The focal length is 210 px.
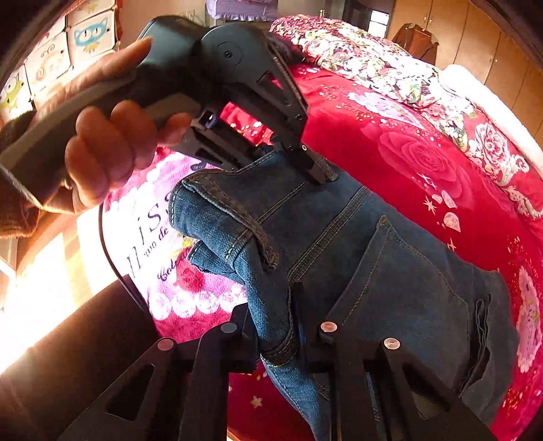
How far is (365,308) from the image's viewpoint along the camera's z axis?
0.130 meters

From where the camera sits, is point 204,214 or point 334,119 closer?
point 204,214

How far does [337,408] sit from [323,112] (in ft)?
1.322

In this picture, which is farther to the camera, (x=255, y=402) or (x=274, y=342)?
(x=255, y=402)

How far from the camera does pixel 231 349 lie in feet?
0.224

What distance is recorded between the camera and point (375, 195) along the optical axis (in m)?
0.190

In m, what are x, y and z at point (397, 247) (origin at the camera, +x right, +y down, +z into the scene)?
(0.106, 0.012, 0.161)

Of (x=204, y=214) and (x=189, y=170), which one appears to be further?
(x=189, y=170)

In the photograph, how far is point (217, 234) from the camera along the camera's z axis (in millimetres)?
101

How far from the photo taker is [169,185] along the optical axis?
197mm

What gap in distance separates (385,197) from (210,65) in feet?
0.721

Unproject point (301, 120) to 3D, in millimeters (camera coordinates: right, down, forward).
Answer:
(19, -87, 143)

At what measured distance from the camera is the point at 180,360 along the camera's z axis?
5.9cm

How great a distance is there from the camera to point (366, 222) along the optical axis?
0.169 metres

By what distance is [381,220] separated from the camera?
0.171 meters

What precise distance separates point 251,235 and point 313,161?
10.7 centimetres

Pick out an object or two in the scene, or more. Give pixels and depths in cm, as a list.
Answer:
- red floral blanket (424, 159): 29.3 cm

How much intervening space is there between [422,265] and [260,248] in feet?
0.497
